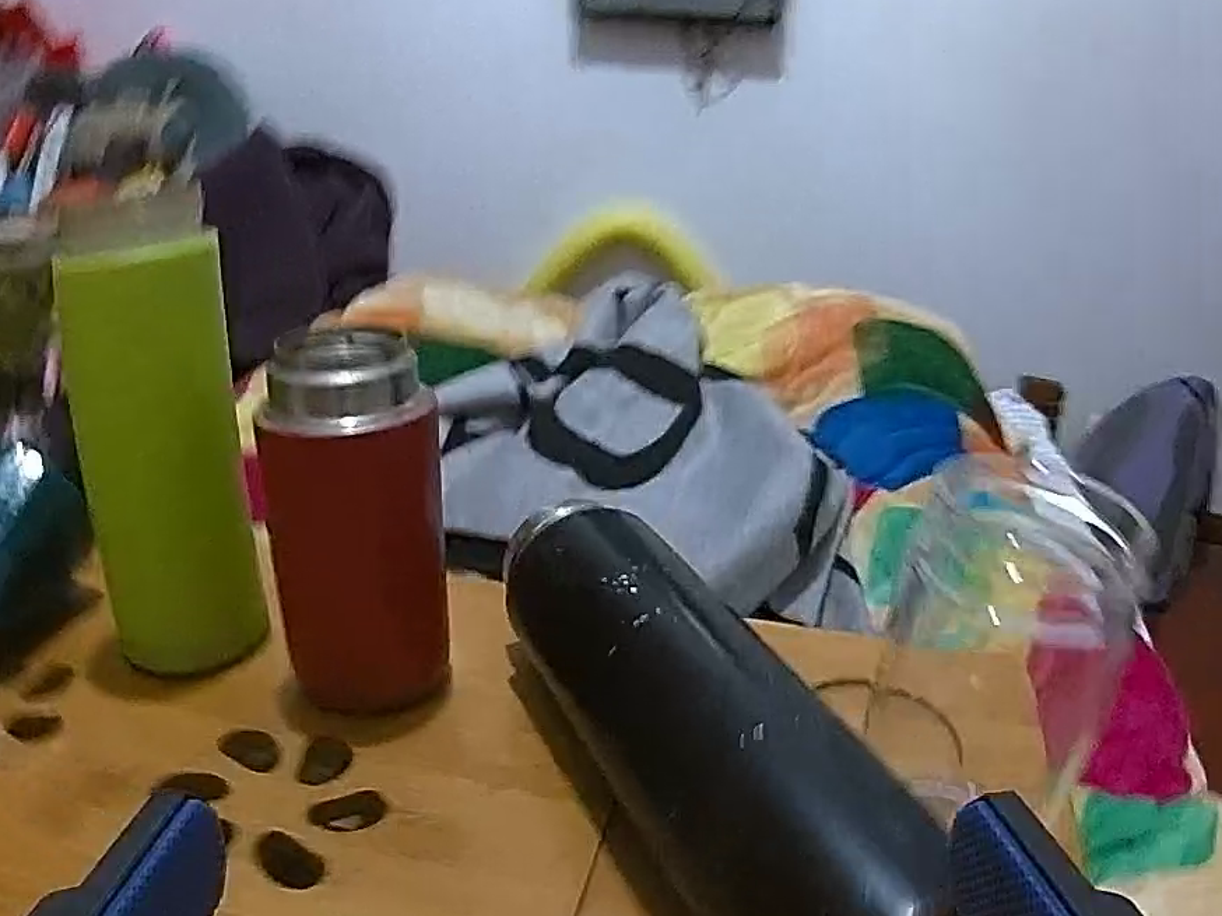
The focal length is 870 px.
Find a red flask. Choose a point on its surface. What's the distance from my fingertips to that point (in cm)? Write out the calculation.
Where the fingertips would meet: at (585, 800), depth ≈ 12.9 cm
Red flask: at (346, 431), depth ≈ 24.9 cm
Ahead = object depth - fingertip depth = 24.9 - 12.9 = 12.0 cm
Right of the fingertips ≈ -7.0 cm
Down from the fingertips ≈ -7.5 cm
Distance = √(ahead² + right² + down²) = √(12.0² + (-7.0)² + (-7.5)²) = 15.8 cm
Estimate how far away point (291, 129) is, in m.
1.737
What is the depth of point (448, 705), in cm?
30.9
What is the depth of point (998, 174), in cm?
146.3
